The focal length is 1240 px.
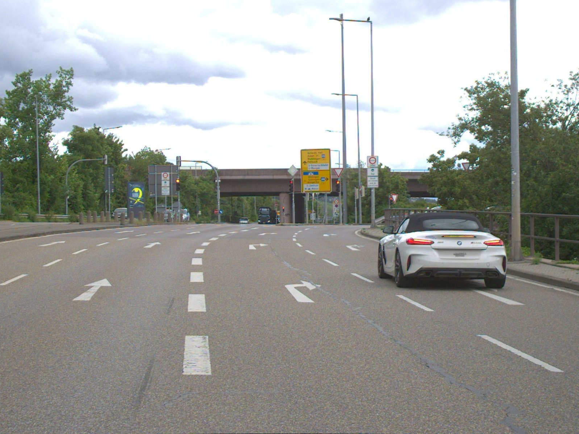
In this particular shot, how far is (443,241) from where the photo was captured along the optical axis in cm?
2038

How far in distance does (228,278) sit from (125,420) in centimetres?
1498

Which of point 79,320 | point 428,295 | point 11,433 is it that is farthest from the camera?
point 428,295

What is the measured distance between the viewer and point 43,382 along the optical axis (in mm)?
10175

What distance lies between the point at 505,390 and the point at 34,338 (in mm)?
5395

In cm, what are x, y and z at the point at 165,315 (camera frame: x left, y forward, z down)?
(161, 1606, 127)

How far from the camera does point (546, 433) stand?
8281 millimetres

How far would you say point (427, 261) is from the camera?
799 inches

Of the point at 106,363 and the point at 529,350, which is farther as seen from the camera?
the point at 529,350

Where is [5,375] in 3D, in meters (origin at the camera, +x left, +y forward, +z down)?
(2.40, 10.45, 1.33)

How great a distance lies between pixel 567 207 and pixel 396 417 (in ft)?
71.7

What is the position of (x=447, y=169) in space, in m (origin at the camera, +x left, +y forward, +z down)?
(-5.65, 44.28, -1.70)

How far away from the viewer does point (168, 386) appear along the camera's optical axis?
10040 millimetres

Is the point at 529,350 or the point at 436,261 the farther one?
the point at 436,261

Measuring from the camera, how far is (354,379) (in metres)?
10.5

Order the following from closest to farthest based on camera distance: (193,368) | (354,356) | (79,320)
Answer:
1. (193,368)
2. (354,356)
3. (79,320)

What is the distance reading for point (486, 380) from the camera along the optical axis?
1063cm

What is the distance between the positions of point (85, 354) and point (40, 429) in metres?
3.90

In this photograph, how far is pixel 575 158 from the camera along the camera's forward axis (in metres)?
30.0

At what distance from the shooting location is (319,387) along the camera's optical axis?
33.3 feet

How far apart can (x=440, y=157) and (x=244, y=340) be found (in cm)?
3169

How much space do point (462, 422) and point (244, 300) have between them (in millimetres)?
10328

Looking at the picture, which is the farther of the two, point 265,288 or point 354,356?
point 265,288
